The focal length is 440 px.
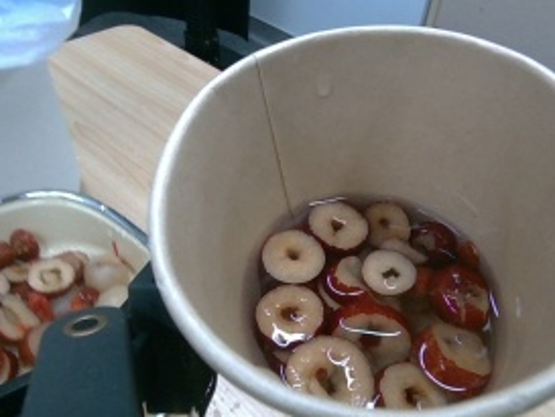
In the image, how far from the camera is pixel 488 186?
4.16 inches

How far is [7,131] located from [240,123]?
251 millimetres

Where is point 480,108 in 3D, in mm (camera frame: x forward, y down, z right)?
(95, -23, 46)

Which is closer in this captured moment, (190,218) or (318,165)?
(190,218)

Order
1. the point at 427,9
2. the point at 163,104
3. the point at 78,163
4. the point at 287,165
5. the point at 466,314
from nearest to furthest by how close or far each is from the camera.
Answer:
the point at 466,314 < the point at 287,165 < the point at 78,163 < the point at 163,104 < the point at 427,9

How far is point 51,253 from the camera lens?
0.767ft

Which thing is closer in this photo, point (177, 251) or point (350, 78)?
point (177, 251)

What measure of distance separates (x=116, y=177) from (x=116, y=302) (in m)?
0.257

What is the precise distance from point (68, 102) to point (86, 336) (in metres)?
0.497

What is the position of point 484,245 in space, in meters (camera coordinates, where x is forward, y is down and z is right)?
(0.115, 0.010, 0.057)

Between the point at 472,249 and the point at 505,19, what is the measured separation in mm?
1350

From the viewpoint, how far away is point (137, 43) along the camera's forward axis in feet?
1.972

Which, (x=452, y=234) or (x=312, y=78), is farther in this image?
(x=452, y=234)

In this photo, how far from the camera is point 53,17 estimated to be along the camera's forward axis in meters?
0.253

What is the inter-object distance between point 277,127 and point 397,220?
0.050 m

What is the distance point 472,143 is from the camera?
10.4cm

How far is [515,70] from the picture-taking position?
8.4 centimetres

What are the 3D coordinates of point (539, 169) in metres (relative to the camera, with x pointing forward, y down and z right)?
(0.085, -0.008, 0.054)

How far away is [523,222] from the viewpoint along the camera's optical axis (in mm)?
92

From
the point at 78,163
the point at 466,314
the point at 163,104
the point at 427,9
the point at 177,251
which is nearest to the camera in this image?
the point at 177,251

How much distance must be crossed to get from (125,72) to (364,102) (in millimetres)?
504

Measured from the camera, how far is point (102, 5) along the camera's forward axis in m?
1.511

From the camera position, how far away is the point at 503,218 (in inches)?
4.03
